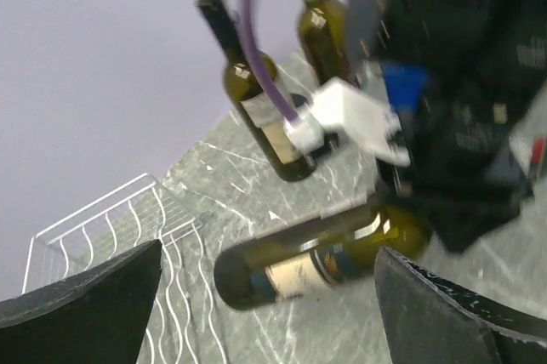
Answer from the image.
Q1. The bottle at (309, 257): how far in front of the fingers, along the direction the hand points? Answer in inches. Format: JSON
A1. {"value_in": 3.6}

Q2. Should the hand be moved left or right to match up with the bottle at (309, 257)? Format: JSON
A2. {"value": "right"}

